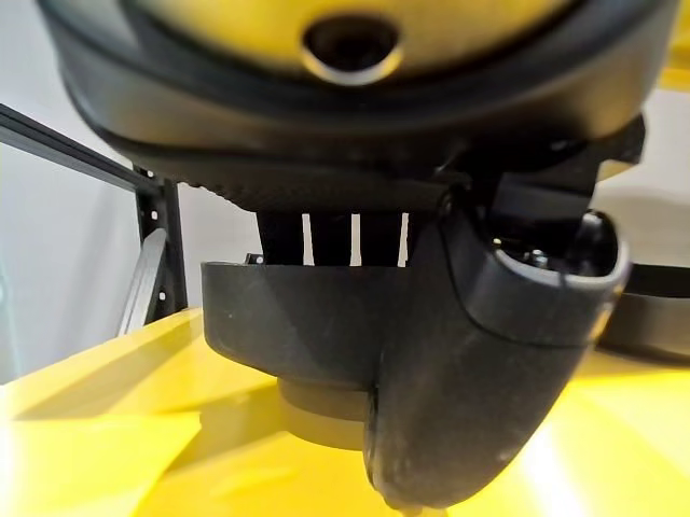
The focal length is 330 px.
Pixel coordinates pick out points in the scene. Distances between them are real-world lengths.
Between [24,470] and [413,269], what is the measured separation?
13.7 centimetres

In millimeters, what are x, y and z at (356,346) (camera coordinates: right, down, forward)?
(0, 19, 87)

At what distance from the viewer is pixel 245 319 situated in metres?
0.093

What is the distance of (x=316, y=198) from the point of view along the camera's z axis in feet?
0.250

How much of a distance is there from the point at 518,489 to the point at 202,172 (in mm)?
113

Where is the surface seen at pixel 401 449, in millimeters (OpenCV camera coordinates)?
(11, 43, 79)

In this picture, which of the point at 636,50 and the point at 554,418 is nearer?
the point at 636,50

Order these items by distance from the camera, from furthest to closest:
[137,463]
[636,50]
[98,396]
[98,396] → [137,463] → [636,50]

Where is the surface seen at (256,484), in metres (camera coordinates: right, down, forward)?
(-0.030, 0.063, 0.098)

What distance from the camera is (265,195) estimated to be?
75 mm

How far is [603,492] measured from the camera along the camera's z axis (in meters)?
0.088

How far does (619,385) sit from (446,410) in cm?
13.3

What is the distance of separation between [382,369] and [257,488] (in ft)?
0.175

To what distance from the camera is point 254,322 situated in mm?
93

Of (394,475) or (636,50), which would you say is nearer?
(636,50)

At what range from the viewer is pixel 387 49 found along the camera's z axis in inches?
1.69

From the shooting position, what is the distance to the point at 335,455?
4.24 inches

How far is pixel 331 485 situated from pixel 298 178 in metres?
0.087

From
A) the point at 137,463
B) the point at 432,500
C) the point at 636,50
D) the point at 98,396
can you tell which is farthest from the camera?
the point at 98,396

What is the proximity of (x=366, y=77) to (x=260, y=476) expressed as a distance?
0.110 metres

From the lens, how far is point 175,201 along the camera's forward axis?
53.4 centimetres

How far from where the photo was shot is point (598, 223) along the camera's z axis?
0.197 feet
